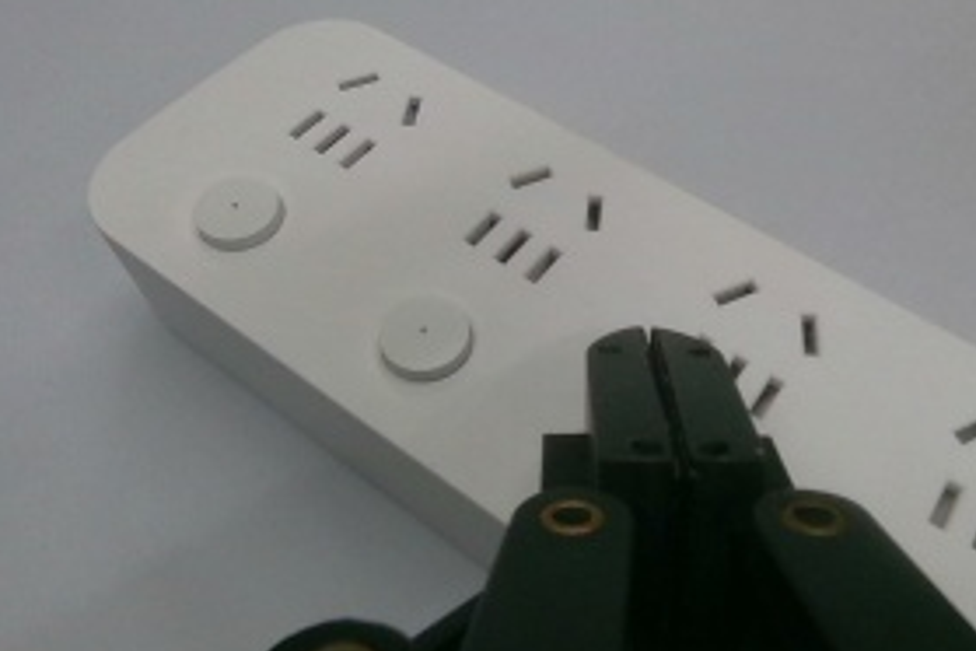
1. How wide does the hand have to open to take the round button near (239, 208)? Measure in cm.
1.5cm
2. Give the 3D distance separating the power strip near (376, 236) and the round button near (239, 208). Measure in cm.
2.4cm
3. Camera distance of the power strip near (376, 236)? Measure in cm.
12.9cm
